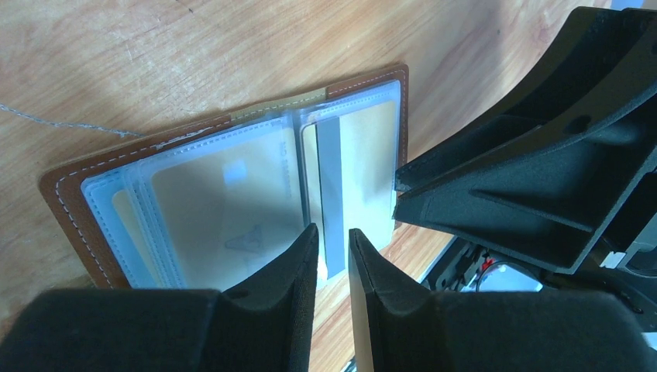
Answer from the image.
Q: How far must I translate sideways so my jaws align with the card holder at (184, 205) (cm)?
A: Should be 4.9 cm to the left.
